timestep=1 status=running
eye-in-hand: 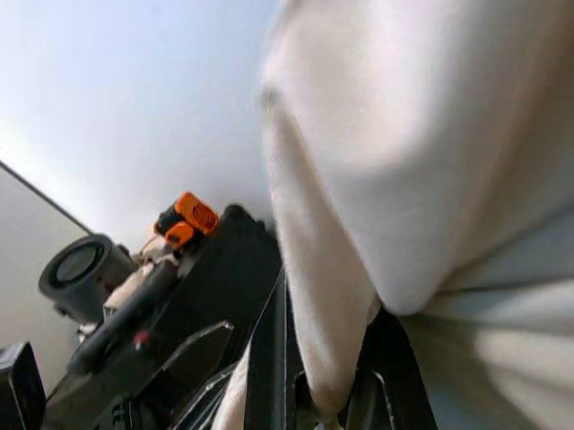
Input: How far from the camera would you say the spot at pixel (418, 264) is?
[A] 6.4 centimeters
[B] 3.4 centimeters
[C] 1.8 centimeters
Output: A
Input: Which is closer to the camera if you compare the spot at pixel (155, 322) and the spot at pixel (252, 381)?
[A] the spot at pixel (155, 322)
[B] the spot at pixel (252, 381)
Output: B
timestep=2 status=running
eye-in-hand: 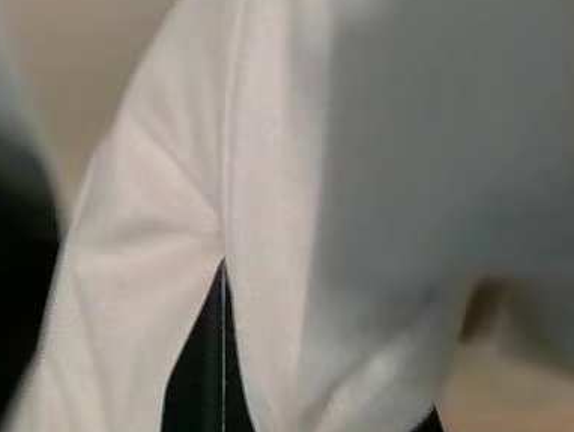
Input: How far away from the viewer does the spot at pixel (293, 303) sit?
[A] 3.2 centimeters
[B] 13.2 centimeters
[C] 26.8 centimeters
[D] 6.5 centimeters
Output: D
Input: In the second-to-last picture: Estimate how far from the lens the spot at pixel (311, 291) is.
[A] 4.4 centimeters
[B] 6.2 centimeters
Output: B
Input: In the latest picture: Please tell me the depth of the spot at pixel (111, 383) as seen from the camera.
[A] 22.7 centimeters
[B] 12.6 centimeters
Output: B
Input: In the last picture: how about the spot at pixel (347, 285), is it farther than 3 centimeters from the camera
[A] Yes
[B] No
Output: A
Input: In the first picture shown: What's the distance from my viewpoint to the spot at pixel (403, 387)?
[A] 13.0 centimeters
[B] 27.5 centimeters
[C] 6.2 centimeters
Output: C
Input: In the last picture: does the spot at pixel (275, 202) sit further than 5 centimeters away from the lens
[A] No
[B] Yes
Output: B
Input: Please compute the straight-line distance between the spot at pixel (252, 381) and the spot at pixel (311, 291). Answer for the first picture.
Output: 1.9 centimeters
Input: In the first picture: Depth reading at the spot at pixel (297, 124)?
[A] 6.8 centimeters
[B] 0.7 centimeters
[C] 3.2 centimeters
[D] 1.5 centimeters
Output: A
